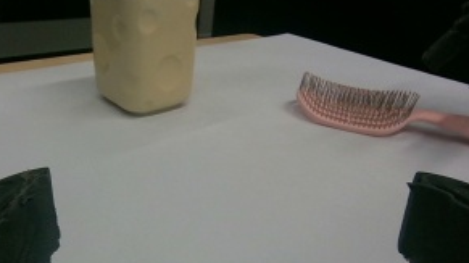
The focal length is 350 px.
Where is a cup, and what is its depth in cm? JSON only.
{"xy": [144, 12], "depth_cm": 28.9}
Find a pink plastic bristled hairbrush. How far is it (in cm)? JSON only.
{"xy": [352, 108], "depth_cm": 36.6}
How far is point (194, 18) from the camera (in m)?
0.325
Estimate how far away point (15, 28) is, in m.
1.575
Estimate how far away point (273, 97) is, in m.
0.419
